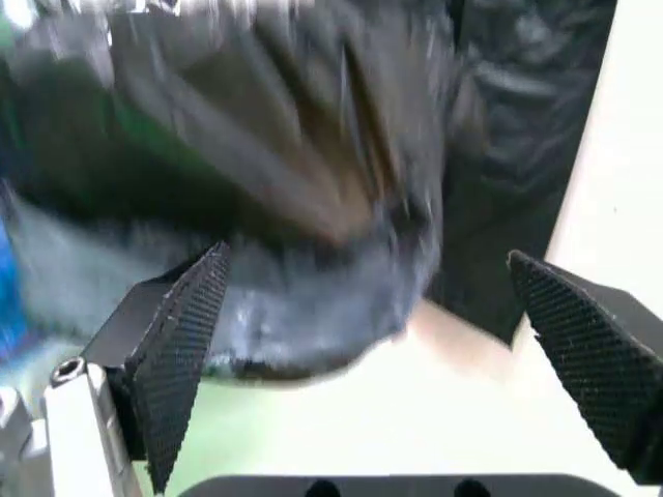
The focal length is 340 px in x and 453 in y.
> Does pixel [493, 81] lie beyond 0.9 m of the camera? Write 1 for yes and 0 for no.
0
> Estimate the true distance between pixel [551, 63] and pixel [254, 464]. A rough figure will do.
0.58 m
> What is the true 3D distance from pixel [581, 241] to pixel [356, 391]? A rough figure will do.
0.31 m
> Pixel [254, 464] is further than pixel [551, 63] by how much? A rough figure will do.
0.20 m
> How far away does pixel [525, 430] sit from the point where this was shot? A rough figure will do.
0.39 m
